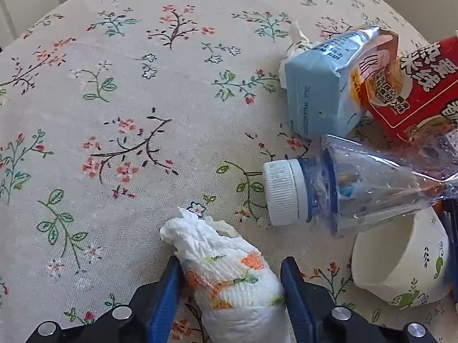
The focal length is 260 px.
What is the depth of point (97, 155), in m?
0.128
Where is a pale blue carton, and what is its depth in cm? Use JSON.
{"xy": [318, 92], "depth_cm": 12.3}
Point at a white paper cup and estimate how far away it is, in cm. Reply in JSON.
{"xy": [403, 262], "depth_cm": 10.8}
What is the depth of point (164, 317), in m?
0.083
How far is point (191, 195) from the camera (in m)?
0.135
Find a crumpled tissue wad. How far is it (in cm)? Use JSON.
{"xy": [240, 297], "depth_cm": 9.8}
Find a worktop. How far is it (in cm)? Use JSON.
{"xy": [64, 102], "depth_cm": 13.0}
